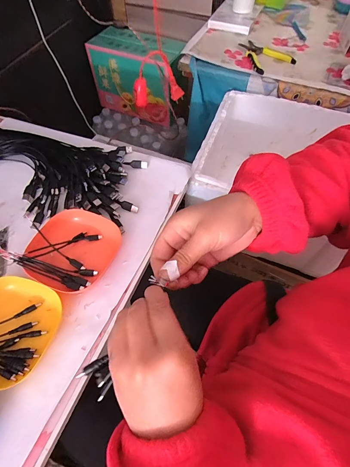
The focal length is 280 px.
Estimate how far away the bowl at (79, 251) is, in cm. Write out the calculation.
Endpoints: (98, 214), (47, 285)
Actual span ≈ 14.4 cm
Span in pixels = √((98 - 47)² + (285 - 214)²) = 87 px
Depth = focal length × actual span / span in pixels = 280 × 14.4 / 87 = 46.3 cm
